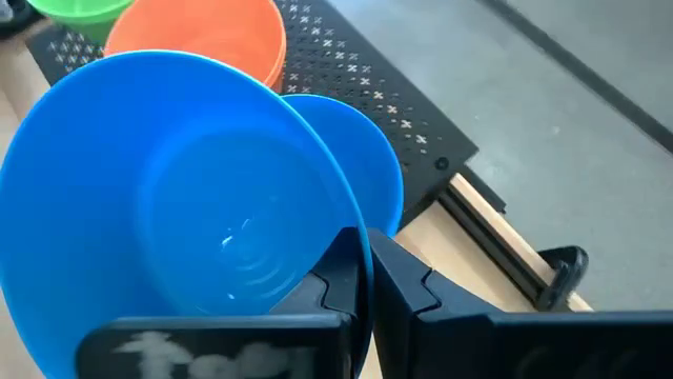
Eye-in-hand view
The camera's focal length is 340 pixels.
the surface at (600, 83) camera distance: 141.1 cm
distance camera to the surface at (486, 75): 144.0 cm
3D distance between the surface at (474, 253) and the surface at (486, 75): 129.2 cm
